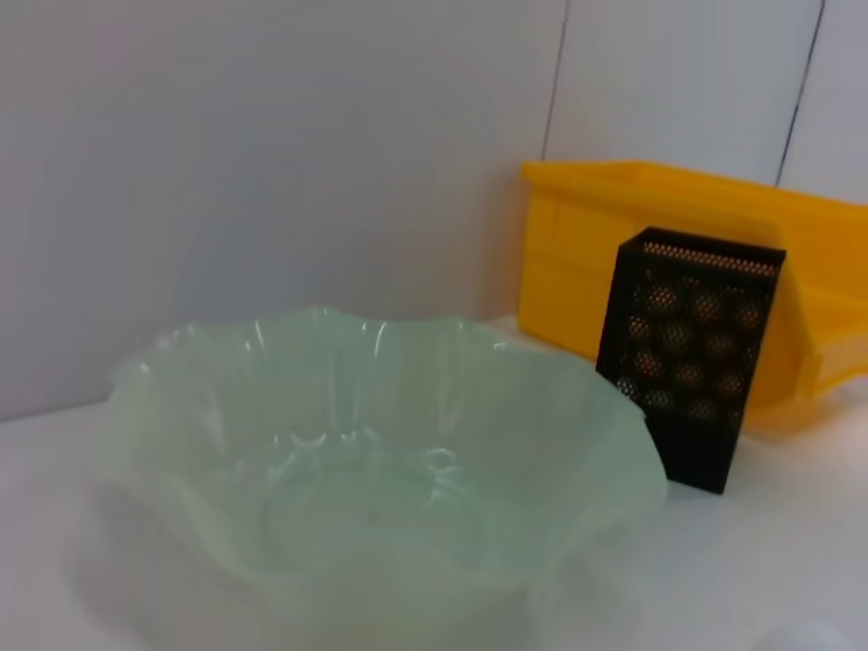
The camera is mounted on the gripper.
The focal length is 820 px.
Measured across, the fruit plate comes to 20.5 cm.
